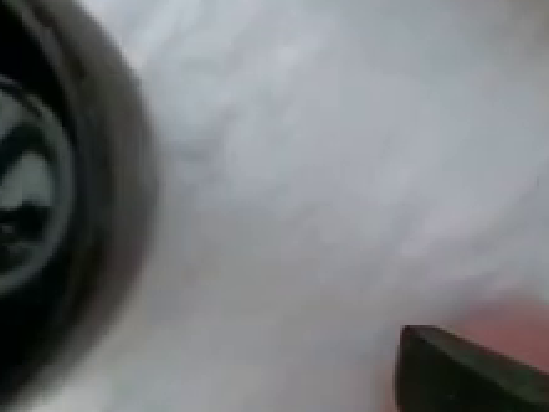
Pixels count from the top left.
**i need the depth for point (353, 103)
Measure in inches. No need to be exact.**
9 inches.

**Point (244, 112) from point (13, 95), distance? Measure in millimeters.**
66 millimeters.

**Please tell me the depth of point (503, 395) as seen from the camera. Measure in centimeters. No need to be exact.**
9 centimeters.

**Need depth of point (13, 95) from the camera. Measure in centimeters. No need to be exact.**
21 centimeters.

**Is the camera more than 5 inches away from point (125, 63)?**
Yes.

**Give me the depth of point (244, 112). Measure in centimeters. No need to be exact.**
23 centimeters.

